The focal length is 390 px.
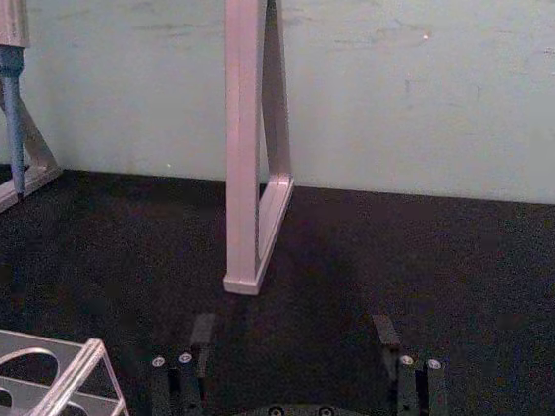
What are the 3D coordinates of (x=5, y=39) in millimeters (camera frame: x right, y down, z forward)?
(-168, -104, 235)

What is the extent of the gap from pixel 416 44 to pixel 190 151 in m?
0.252

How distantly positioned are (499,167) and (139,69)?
1.219ft

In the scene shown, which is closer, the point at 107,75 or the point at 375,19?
the point at 375,19

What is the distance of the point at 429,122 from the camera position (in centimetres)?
36.2

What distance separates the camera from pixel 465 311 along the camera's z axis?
0.840 ft

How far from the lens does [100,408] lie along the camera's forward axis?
6.09 inches

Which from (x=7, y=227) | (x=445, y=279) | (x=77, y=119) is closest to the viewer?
(x=445, y=279)

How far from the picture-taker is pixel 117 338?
0.796 ft

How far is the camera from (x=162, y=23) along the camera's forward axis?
1.207ft

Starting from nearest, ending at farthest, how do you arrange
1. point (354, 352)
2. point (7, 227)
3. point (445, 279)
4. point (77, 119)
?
point (354, 352)
point (445, 279)
point (7, 227)
point (77, 119)

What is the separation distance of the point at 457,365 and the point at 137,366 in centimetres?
18.5

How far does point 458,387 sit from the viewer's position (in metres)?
0.210

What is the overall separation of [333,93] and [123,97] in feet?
0.741

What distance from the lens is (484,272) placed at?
0.288 meters

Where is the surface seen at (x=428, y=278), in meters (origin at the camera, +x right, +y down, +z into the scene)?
(0.111, 0.052, 0.285)

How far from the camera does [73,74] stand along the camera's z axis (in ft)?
1.346

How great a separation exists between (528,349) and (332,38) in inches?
11.02

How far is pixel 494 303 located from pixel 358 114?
0.202m

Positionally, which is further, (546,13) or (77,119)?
(77,119)

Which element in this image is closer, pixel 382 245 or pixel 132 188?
pixel 382 245

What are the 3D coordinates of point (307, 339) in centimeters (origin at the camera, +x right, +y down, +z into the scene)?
(1.9, 8.2, 24.0)

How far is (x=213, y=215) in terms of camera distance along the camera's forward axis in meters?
0.368
